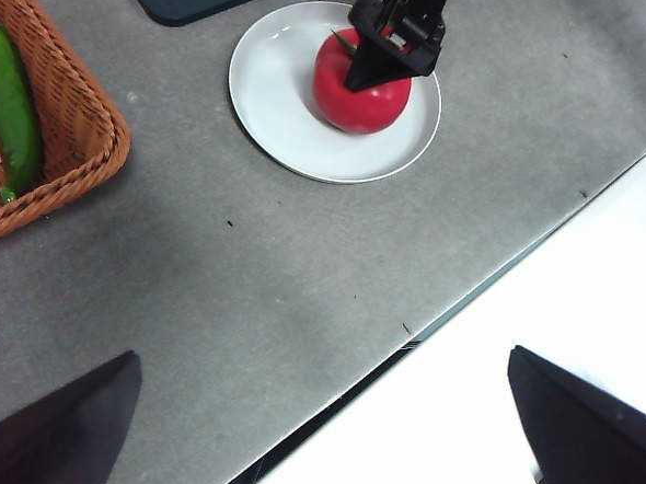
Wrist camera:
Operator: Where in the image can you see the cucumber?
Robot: x=7, y=94
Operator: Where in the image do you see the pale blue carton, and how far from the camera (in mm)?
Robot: I can't answer that: there isn't a pale blue carton in the photo.
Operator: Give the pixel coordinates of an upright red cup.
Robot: I can't tell, because I don't see any upright red cup.
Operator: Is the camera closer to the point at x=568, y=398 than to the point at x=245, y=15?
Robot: Yes
